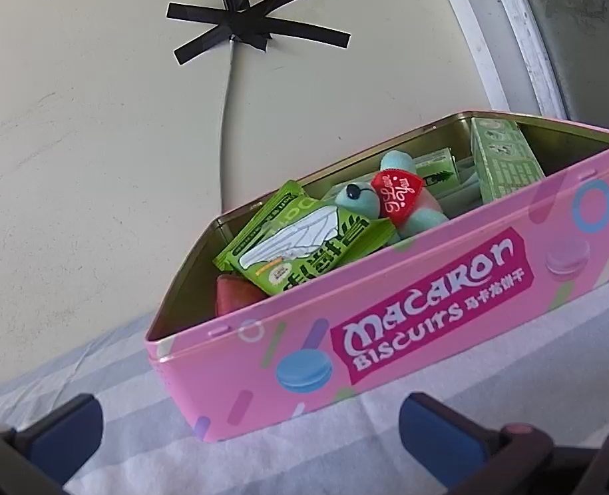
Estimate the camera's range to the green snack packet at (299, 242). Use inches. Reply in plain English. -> The green snack packet at (299, 242) has a depth from the camera of 12.9 in.
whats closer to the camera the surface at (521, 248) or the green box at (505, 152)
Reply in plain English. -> The surface at (521, 248) and the green box at (505, 152) differ in depth, and the closer of them is the surface at (521, 248).
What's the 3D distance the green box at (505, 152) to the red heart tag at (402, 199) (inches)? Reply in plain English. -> From the green box at (505, 152) to the red heart tag at (402, 199) it is 3.3 in.
